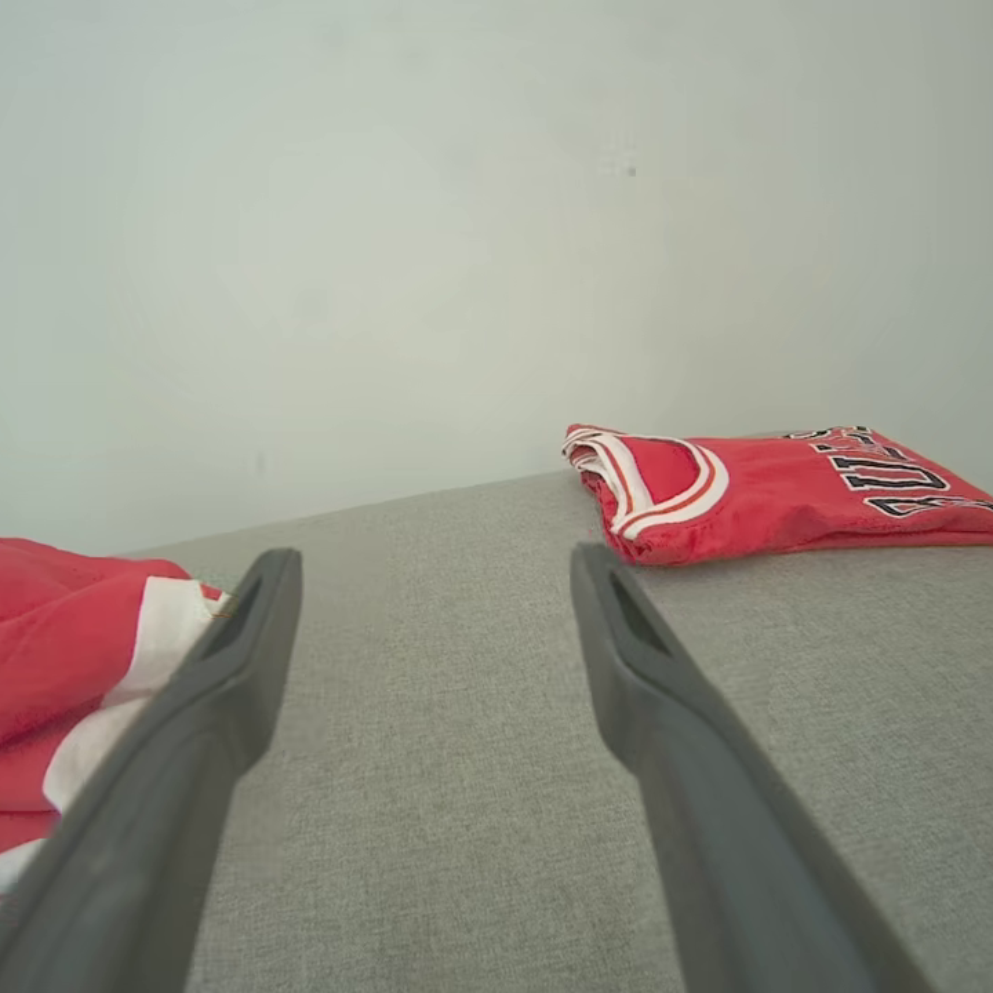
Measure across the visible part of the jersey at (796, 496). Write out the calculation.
Actual span ≈ 21.0 cm
Edges: (593, 495), (992, 497)
Apparent span = √((992 - 593)² + (497 - 495)²) = 399 px
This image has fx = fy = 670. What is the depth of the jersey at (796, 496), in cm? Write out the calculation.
Depth = focal length × actual span / apparent span = 670 × 21.0 / 399 = 35.3 cm
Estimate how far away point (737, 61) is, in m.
0.55
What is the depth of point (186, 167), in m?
0.55
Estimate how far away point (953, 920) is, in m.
0.18
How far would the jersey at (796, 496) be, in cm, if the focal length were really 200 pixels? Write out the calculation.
Depth = focal length × actual span / apparent span = 200 × 21.0 / 399 = 10.5 cm
